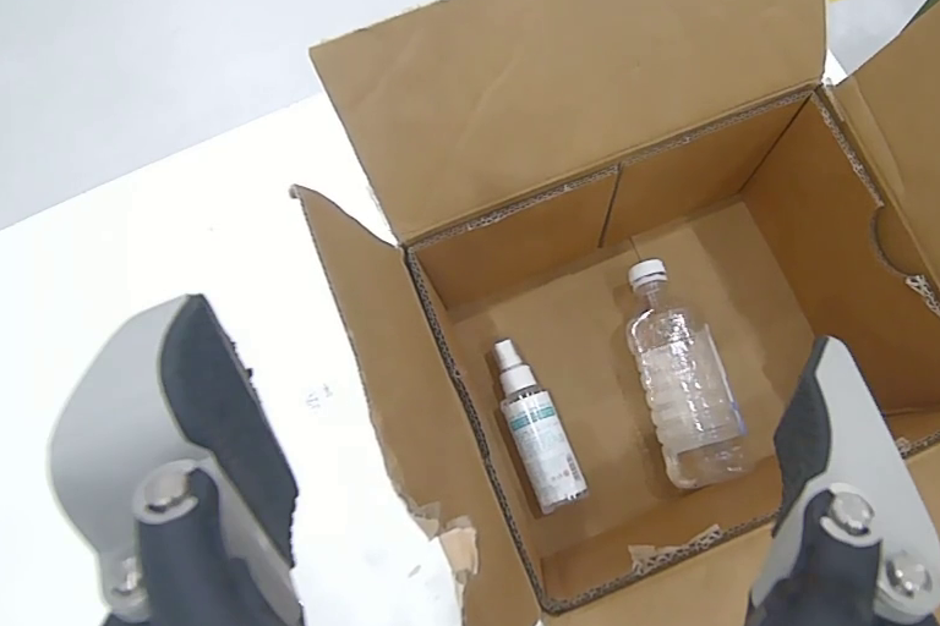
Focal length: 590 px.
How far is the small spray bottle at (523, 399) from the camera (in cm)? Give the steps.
Actual size ~ 13.8 cm
Endpoints: (499, 341), (566, 502)
Size in the image = sqrt((566 - 499)**2 + (502 - 341)**2) = 174 px
Distance from the camera = focal length * actual size / size in the image = 590 * 13.8 / 174 = 46.8 cm
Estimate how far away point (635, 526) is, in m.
0.445
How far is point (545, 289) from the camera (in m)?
0.523
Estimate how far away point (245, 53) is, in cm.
128.0
